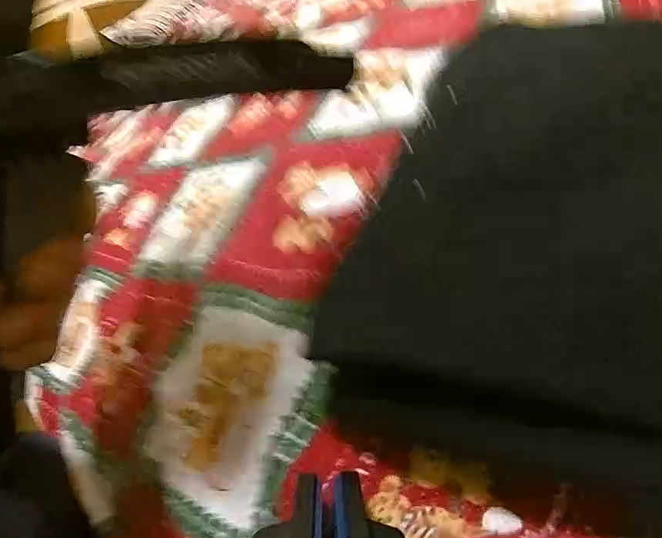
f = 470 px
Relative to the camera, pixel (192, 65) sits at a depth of 11 centimeters.
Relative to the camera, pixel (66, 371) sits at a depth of 24 centimeters.
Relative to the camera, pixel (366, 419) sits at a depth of 13 centimeters.
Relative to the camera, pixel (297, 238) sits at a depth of 20 centimeters.
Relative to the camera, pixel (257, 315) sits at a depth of 18 centimeters.
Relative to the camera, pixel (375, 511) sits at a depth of 11 centimeters.
